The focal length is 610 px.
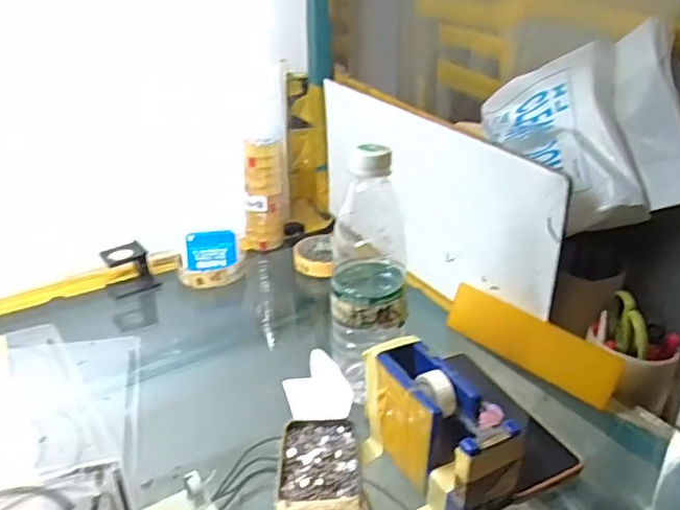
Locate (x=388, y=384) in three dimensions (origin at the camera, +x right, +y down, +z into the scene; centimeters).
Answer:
(3.7, 9.9, 46.4)

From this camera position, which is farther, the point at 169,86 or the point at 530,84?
the point at 169,86

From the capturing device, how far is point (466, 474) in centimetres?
39.4

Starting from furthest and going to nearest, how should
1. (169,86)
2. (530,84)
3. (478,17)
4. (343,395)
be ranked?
(169,86) > (478,17) > (530,84) > (343,395)

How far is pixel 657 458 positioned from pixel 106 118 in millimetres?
796

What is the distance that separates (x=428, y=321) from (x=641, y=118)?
33.0 cm

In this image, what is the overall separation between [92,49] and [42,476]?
585 millimetres

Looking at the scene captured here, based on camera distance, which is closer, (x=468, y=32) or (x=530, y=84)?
(x=530, y=84)

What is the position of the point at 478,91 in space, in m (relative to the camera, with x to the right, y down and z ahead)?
(0.192, -0.225, 0.830)

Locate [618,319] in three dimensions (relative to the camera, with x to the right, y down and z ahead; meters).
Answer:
(0.282, 0.065, 0.601)

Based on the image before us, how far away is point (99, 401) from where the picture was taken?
543 millimetres

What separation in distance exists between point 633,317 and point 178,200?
26.13 inches

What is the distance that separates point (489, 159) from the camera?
1.979ft

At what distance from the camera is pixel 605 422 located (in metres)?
0.558

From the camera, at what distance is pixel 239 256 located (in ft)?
2.535

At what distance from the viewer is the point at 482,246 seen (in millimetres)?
652

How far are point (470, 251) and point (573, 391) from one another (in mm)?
187

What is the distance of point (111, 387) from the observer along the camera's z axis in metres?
0.561

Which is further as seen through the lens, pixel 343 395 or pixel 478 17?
pixel 478 17

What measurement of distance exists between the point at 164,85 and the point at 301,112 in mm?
196

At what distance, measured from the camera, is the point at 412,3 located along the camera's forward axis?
0.910 m

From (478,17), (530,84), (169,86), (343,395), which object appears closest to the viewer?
(343,395)

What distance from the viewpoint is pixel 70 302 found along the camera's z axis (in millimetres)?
744
